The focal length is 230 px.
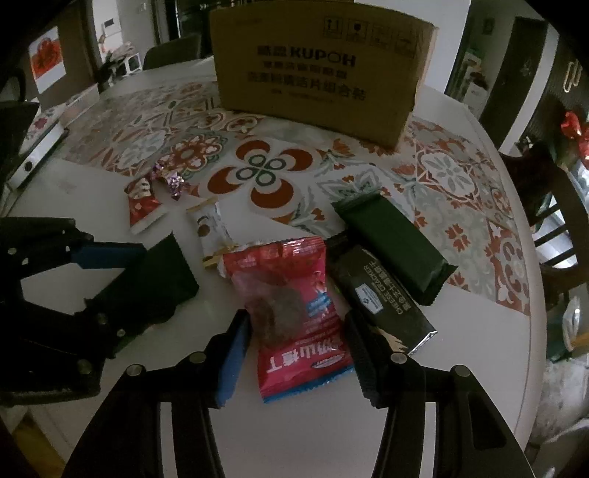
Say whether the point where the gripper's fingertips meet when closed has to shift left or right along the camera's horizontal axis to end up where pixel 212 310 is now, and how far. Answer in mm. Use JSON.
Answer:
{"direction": "left", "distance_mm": 52}

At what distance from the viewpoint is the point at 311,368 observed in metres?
0.102

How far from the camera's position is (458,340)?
0.118 meters

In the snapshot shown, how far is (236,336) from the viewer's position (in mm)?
92

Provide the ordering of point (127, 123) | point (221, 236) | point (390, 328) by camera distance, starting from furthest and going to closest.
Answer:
1. point (127, 123)
2. point (221, 236)
3. point (390, 328)

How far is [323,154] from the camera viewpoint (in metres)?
0.201

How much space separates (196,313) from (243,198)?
0.092 m

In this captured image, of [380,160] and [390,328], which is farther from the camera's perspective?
[380,160]

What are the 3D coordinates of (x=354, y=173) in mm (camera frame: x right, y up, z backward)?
(50, 70, -188)

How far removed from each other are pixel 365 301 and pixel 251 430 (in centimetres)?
9.5

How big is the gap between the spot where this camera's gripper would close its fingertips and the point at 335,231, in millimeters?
64

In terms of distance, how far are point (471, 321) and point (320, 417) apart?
0.403 feet

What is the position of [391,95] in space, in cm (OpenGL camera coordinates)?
(8.4, 14.3, -15.6)

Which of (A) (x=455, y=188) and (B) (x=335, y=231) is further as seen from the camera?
(A) (x=455, y=188)

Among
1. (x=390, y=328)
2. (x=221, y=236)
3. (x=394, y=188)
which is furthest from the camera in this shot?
(x=394, y=188)

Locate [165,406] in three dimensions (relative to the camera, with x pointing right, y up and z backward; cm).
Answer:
(-7.7, -8.8, -9.2)

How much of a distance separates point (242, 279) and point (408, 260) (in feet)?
0.330

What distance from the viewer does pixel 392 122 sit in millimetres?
181

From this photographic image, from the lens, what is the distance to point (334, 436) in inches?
3.62

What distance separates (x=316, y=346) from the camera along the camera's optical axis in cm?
10.5

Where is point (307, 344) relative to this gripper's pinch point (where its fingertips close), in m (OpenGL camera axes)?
(0.003, -0.008, 0.025)

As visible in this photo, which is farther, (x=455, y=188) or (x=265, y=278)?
(x=455, y=188)

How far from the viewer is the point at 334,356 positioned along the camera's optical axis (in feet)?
0.346

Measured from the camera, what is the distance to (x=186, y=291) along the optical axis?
121mm

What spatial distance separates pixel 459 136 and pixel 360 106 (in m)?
0.219

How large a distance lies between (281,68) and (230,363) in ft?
0.819

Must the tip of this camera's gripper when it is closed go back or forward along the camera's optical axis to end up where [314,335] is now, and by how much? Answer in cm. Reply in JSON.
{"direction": "back", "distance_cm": 2.3}
